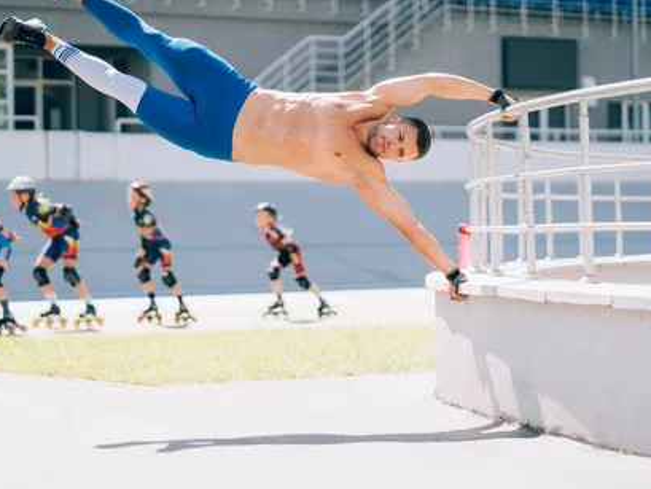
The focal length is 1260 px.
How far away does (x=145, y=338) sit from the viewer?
1335cm

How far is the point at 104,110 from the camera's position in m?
37.3

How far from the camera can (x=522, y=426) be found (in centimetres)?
702

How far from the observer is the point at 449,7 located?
1462 inches

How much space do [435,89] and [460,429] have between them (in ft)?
6.35

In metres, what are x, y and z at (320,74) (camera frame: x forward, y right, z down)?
(33.83, -0.13, -4.58)

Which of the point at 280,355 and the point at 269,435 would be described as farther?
the point at 280,355

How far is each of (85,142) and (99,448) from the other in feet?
75.4

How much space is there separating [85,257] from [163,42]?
16797mm

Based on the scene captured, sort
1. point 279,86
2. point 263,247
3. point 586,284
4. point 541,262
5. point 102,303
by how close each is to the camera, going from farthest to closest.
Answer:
point 279,86 → point 263,247 → point 102,303 → point 541,262 → point 586,284

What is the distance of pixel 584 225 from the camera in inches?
259

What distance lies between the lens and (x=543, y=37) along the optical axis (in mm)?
38641

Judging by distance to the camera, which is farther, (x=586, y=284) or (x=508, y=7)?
(x=508, y=7)

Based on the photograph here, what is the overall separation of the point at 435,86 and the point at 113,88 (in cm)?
205

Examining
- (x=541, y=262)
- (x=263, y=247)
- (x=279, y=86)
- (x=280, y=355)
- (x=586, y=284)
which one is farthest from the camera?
(x=279, y=86)

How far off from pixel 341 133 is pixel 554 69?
32642 millimetres

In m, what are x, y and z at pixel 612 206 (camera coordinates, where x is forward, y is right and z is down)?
(31.01, 7.03, -0.94)

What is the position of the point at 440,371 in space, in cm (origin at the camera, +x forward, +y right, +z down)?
(819, 74, 83)

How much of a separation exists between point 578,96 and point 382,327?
786cm

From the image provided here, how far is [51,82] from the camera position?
37.0 meters

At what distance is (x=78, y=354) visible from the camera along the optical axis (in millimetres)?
11292

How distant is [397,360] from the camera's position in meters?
10.7
